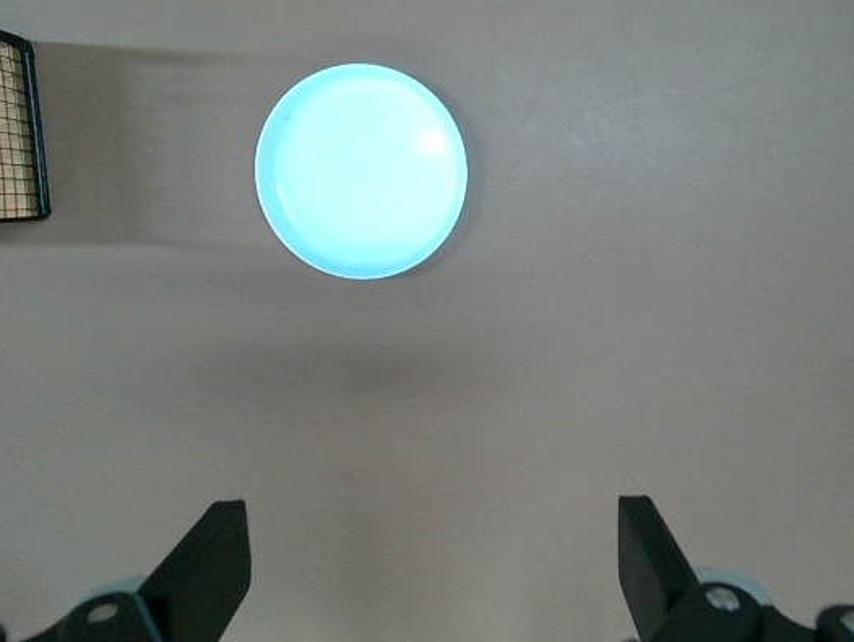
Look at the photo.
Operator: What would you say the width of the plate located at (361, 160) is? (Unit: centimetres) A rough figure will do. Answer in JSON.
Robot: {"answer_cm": 19}
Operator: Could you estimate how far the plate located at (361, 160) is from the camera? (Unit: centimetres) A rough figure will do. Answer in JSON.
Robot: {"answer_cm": 56}
